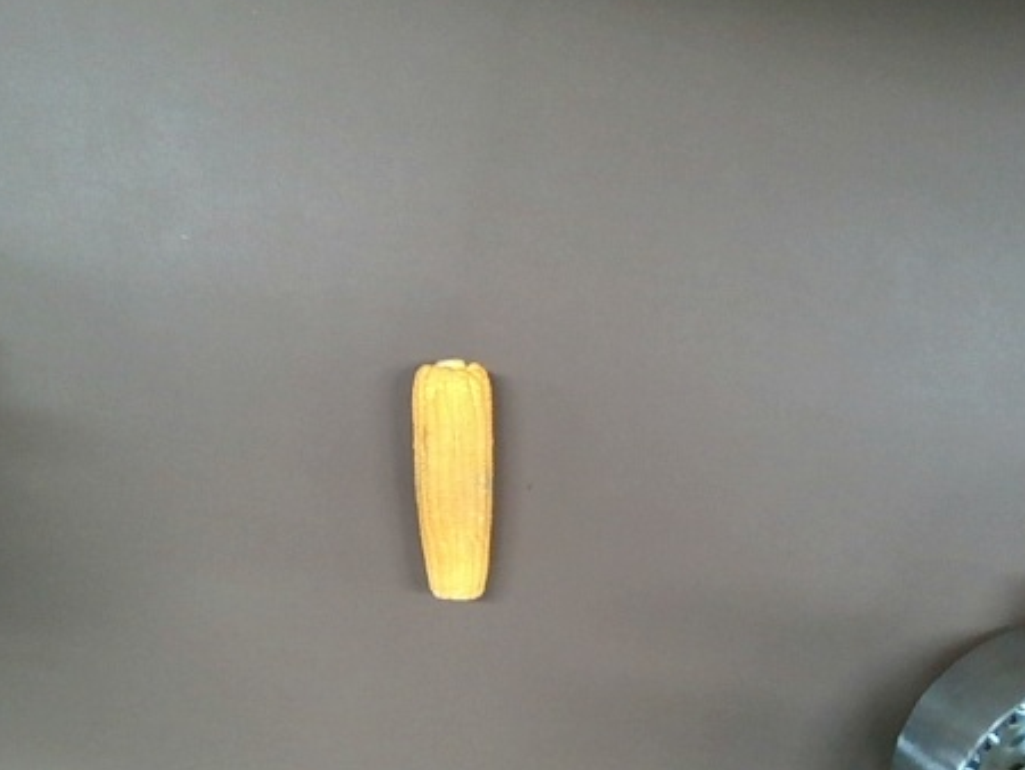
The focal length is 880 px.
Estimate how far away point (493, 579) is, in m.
0.609
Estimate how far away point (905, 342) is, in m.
0.581
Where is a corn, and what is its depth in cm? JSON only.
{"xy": [452, 433], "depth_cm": 55.1}
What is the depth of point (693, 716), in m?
0.623
